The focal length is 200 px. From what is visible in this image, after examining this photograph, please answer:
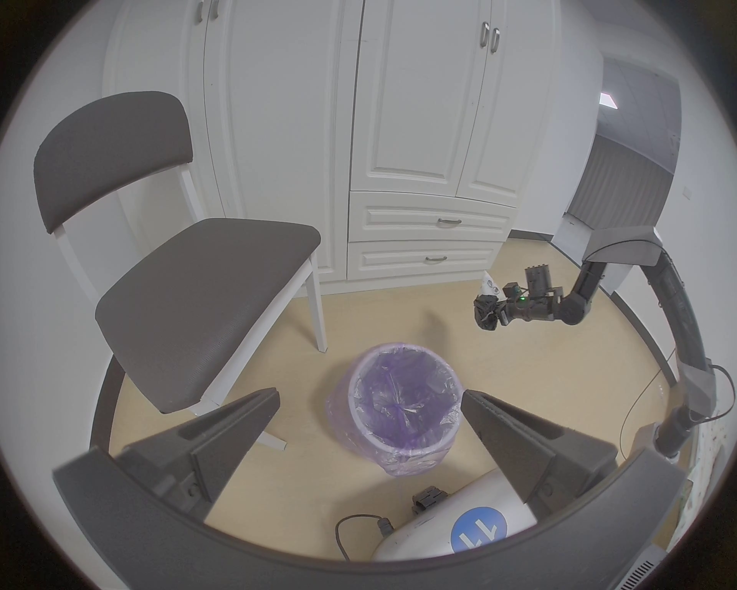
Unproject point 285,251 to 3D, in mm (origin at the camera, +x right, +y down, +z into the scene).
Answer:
(-139, -76, 313)

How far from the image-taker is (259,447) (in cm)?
41.7

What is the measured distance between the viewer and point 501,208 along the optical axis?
734mm

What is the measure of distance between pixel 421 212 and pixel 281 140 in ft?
1.67

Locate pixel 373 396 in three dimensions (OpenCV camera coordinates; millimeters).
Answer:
(10, 224, 415)

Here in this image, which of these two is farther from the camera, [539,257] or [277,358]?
[539,257]

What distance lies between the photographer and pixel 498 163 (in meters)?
0.59

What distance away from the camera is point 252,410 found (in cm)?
6.9

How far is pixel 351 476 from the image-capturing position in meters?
0.40

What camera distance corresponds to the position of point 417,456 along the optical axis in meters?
0.27

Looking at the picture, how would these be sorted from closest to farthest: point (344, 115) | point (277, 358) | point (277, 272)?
point (277, 272) → point (344, 115) → point (277, 358)

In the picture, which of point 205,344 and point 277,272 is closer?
point 205,344

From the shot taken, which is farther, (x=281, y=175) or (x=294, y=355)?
(x=294, y=355)

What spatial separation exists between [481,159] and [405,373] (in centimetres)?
76.3

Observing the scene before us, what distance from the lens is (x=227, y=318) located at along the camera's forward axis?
203mm

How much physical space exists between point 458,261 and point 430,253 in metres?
0.18

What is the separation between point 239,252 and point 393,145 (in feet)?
1.70

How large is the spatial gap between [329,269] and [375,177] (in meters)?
0.38

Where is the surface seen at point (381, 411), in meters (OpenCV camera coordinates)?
(0.029, 0.258, 0.408)

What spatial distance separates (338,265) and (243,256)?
1.586 ft

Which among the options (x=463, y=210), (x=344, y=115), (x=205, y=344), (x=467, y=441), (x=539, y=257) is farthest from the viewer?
(x=539, y=257)

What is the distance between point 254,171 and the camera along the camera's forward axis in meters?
0.46

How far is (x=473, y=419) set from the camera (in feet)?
0.24
